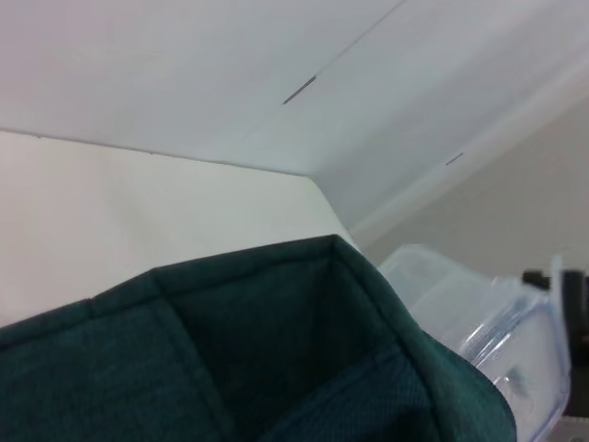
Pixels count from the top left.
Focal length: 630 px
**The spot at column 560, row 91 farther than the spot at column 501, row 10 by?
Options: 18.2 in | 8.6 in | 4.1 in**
18.2 in

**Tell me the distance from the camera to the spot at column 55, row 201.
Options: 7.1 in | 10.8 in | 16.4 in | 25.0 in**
16.4 in

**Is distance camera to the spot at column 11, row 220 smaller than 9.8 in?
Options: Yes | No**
No

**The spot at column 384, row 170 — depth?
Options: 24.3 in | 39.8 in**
39.8 in

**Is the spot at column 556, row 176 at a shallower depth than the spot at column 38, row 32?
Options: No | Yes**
No

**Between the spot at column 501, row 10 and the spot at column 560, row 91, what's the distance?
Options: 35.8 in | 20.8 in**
20.8 in

